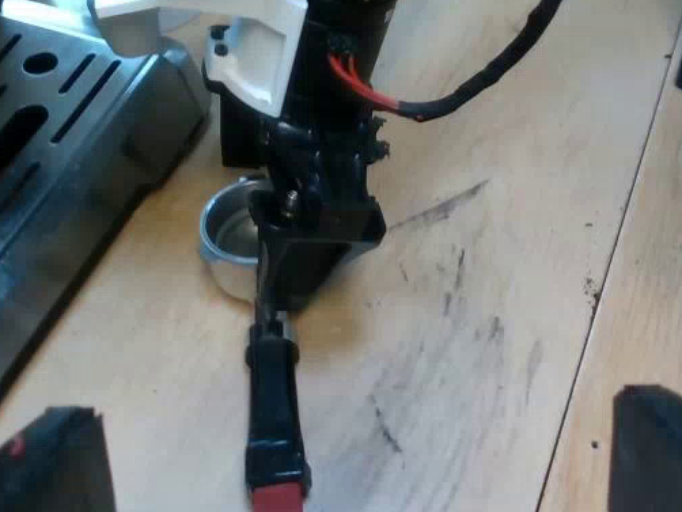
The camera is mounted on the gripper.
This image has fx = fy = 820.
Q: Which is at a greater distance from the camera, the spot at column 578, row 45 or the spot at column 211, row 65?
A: the spot at column 578, row 45
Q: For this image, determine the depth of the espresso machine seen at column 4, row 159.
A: 0.418m
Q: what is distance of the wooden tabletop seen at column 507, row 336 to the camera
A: 0.409m
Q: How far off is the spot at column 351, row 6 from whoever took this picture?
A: 0.297m
